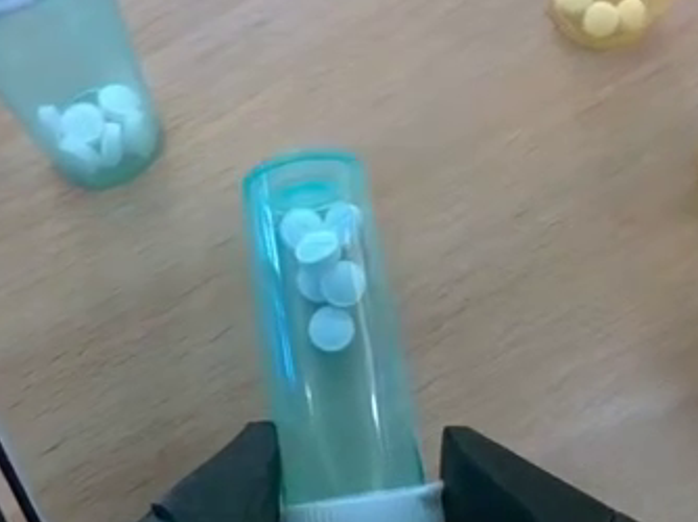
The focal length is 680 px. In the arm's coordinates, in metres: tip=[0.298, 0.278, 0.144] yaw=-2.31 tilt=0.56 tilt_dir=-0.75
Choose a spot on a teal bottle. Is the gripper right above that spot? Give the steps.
Teal bottle: at (337, 358)
Spot straight below the gripper: (371, 459)
Gap right in the image: about -0.005 m
Gap up in the image: about 0.016 m
Image right, in the arm's axes = (cos(yaw), sin(yaw)) = (cos(-2.31), sin(-2.31)) = (-0.674, -0.739)
Image up, in the arm's axes = (-sin(yaw), cos(yaw)) = (0.739, -0.674)
Move = gap right * image right + gap up * image up = -0.005 * (-0.674, -0.739) + 0.016 * (0.739, -0.674) = (0.015, -0.007) m
Goal = tip + move = (0.298, 0.278) + (0.015, -0.007) = (0.313, 0.271) m
Length of the move = sqrt(0.015^2 + (-0.007)^2) = 0.017 m
Lined up (within 0.02 m)? 0.017 < 0.02, so yes
